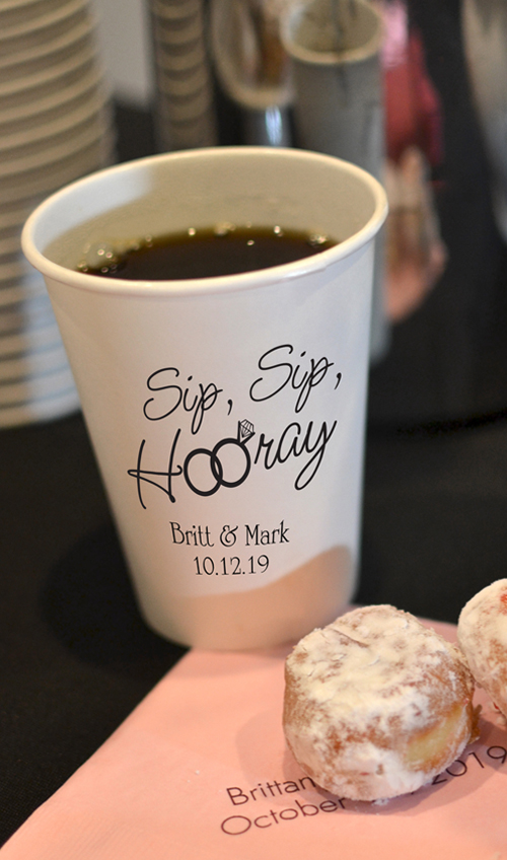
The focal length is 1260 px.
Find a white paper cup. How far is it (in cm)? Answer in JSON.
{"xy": [225, 386], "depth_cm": 31.3}
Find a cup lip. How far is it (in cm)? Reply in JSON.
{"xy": [204, 283], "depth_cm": 29.6}
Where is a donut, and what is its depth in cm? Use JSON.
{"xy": [376, 705], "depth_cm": 28.9}
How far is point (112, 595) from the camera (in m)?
0.39
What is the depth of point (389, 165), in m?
0.39
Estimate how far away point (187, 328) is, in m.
0.30
